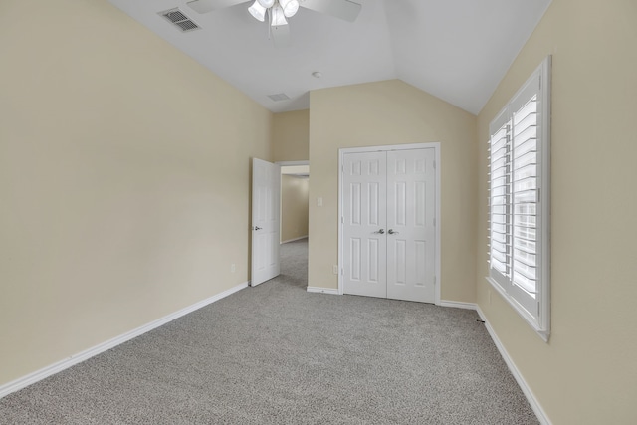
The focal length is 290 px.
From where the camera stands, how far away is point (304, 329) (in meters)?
2.87

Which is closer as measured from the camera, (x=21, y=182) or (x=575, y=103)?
(x=575, y=103)

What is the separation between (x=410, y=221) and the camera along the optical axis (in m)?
3.72

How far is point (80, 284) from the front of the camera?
2248mm

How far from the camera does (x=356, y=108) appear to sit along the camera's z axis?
3943mm

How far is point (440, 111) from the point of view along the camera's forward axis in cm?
359

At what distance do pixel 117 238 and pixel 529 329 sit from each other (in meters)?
3.24

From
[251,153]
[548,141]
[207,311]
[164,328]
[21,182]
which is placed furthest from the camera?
[251,153]

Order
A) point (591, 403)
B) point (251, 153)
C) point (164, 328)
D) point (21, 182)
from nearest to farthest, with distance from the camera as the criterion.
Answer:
point (591, 403), point (21, 182), point (164, 328), point (251, 153)

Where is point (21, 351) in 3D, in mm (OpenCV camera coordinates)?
(-2001, 939, 1920)

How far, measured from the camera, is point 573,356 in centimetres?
133

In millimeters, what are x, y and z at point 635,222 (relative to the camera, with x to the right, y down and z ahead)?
(1074, 34, 966)

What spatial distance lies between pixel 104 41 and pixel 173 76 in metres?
0.75

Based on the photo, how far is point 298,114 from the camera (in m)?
5.02

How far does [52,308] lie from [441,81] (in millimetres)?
4066

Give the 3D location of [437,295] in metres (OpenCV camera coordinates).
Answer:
(1.51, 1.05, 3.62)

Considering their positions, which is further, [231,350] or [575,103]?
[231,350]

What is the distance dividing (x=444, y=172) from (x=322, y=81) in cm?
200

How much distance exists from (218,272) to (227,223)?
0.68 meters

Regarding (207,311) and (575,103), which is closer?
(575,103)

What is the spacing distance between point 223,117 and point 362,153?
1964 mm

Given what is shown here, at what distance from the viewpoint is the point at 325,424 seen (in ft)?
5.27

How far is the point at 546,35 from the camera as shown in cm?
162
